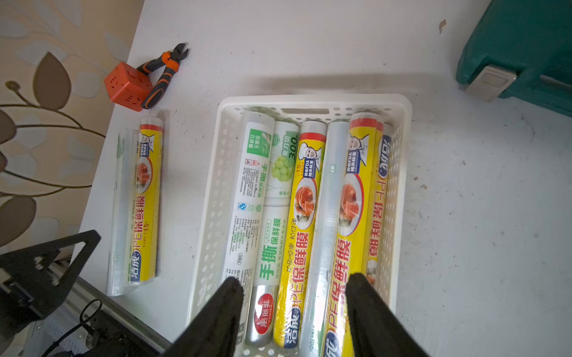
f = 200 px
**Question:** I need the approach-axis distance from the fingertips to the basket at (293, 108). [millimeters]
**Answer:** around 217 mm

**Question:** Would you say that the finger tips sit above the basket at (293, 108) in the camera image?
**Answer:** no

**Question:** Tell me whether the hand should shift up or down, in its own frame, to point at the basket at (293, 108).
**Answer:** up

